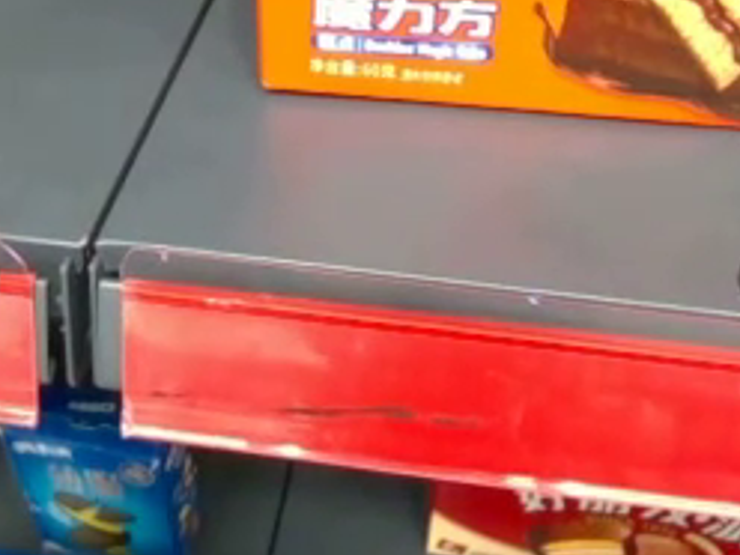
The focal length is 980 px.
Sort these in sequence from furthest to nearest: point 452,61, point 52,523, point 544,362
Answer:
point 52,523, point 452,61, point 544,362

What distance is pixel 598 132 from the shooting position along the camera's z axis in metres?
0.29

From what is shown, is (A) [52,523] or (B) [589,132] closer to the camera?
(B) [589,132]

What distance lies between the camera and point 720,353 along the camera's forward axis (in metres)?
0.23

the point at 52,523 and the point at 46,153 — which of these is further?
the point at 52,523

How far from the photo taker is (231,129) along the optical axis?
27.7 cm

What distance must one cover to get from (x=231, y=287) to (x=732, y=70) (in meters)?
0.15

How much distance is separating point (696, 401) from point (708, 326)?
18mm

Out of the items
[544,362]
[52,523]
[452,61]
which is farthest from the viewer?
[52,523]

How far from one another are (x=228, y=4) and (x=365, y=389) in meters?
0.15

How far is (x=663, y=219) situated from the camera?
26.0cm

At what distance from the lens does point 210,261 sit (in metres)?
0.24

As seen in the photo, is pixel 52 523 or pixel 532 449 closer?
pixel 532 449

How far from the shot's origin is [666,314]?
0.777ft

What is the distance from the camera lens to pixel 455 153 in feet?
0.90

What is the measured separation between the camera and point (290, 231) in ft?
0.82

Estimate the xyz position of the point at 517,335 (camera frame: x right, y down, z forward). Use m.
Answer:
(0.034, 0.014, 0.234)

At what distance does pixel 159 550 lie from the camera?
2.011ft

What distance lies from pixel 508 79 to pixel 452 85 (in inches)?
0.64

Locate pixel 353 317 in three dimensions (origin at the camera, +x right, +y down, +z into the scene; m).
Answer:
(-0.005, 0.010, 0.235)

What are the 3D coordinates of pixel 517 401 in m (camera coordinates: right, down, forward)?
(0.035, 0.030, 0.240)

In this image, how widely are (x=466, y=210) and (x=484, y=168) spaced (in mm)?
19

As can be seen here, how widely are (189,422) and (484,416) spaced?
0.07 m
